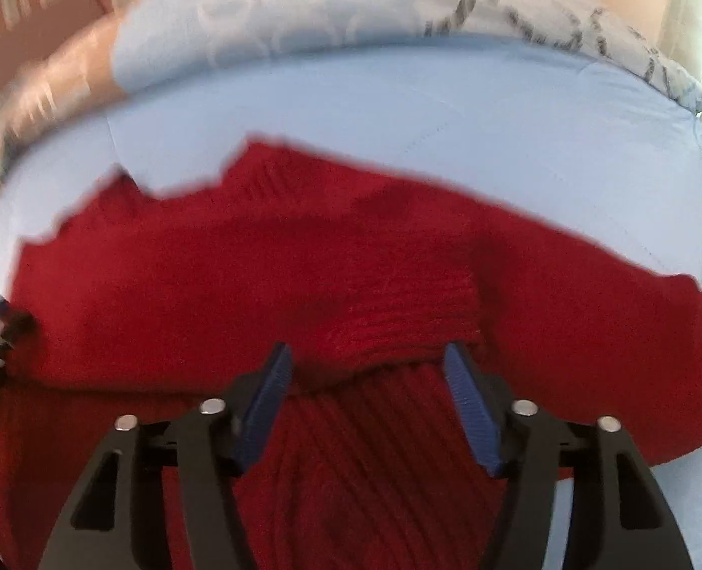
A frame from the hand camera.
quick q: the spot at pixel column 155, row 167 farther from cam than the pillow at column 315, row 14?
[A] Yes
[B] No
B
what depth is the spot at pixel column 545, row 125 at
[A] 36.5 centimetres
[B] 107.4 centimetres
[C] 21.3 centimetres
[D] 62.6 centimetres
C
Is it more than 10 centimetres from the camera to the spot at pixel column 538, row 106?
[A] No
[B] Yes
B
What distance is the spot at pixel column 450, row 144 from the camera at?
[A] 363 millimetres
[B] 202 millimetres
B
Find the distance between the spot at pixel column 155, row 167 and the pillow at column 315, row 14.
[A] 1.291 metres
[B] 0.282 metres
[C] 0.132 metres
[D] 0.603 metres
B
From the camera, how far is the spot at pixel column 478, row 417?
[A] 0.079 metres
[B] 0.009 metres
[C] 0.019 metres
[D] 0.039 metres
A
